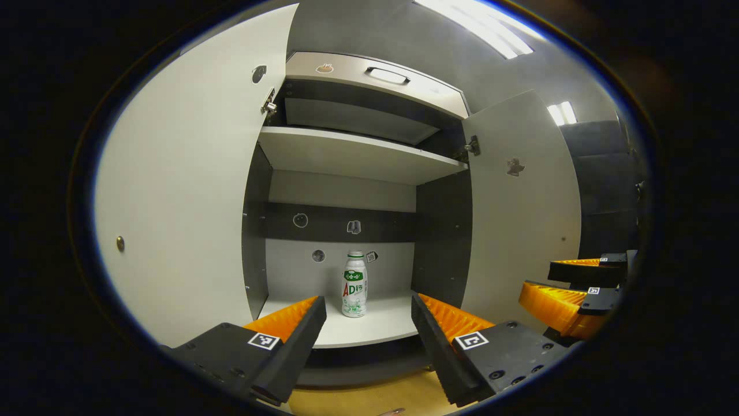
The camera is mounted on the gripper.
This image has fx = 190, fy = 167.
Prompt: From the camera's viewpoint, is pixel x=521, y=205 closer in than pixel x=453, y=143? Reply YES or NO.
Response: YES.

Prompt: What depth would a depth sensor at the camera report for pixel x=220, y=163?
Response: Close to 5.8 inches.

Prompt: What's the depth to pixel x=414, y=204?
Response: Maybe 25.2 inches.

